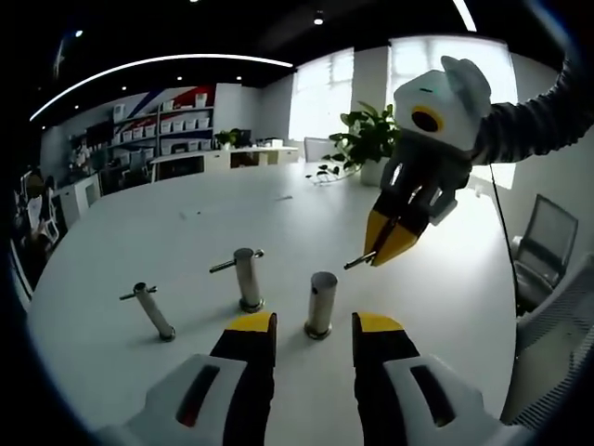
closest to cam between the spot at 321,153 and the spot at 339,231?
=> The spot at 339,231
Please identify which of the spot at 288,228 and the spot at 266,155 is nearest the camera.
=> The spot at 288,228
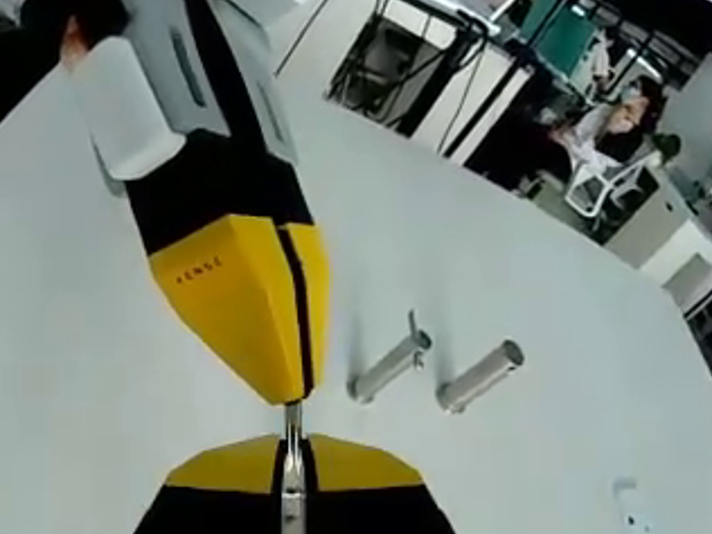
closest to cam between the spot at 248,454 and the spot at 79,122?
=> The spot at 248,454
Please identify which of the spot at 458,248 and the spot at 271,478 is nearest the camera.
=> The spot at 271,478
